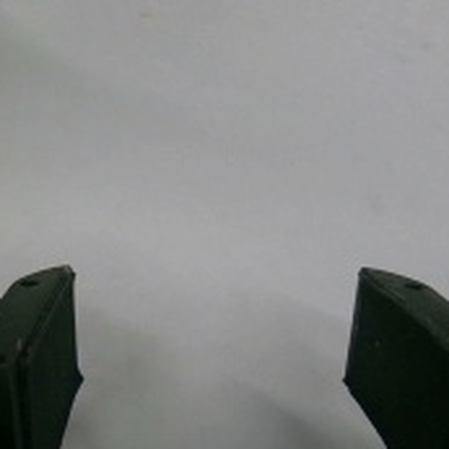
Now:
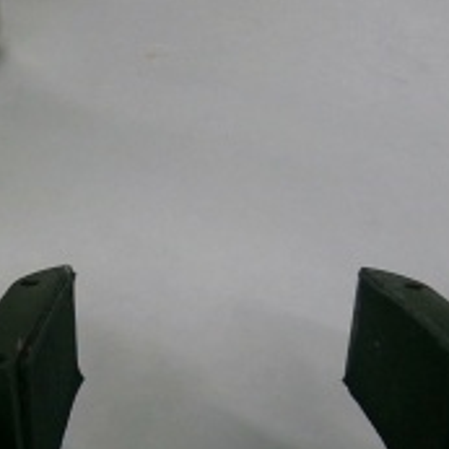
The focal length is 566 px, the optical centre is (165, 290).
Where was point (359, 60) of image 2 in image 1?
[362, 35]
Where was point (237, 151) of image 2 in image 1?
[235, 123]
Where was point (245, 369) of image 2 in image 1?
[242, 355]
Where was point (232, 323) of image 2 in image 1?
[228, 305]
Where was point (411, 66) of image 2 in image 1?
[414, 44]
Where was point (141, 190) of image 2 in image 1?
[133, 159]
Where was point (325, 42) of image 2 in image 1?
[327, 13]
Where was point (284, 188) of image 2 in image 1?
[283, 164]
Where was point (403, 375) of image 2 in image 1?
on the gripper
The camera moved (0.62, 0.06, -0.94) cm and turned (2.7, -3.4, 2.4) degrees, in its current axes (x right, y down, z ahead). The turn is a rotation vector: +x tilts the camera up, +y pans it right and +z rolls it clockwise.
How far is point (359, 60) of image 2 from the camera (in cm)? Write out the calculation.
Same point in image 1: (362, 35)
Lens distortion: small
With the camera's turn undone = (362, 35) rotated by (-2.7, 3.4, -2.4) degrees = (386, 53)
Parallax in x = 386 - 359 = 27 px
Pixels from centre = 386 - 165 = 221 px
Depth = (focal length * move right - pixels from centre * move ahead) / parallax = (566 * 0.62 - 221 * (-0.94)) / 27 = (350.92 - (-207.74)) / 27 = 558.66 / 27 = 20.7 cm
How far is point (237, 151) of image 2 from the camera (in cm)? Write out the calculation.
Same point in image 1: (235, 123)
Lens distortion: small
With the camera's turn undone = (235, 123) rotated by (-2.7, 3.4, -2.4) degrees = (262, 147)
Parallax in x = 262 - 237 = 25 px
Pixels from centre = 262 - 165 = 97 px
Depth = (focal length * move right - pixels from centre * move ahead) / parallax = (566 * 0.62 - 97 * (-0.94)) / 25 = (350.92 - (-91.18)) / 25 = 442.1 / 25 = 17.7 cm
